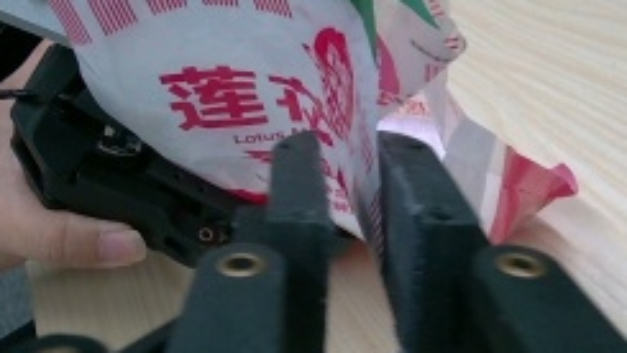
- pixel (592, 52) vs pixel (70, 16) farther: Pixel (592, 52)
- pixel (101, 60) → pixel (264, 341) length: 4.0 inches
- viewer distance to pixel (584, 34): 13.1 inches
- distance camera to pixel (218, 78): 5.4 inches
